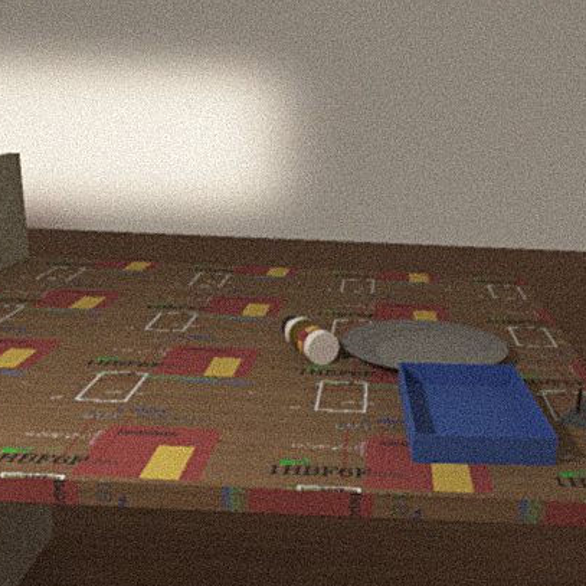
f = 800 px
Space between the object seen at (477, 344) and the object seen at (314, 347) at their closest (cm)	1.1
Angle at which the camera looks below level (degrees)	15
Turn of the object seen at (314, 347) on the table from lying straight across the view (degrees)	67
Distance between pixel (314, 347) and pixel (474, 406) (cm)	24.0
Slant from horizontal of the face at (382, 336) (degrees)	15
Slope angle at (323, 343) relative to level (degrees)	89
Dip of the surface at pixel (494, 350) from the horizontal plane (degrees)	15
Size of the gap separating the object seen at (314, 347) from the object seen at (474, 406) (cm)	11.1
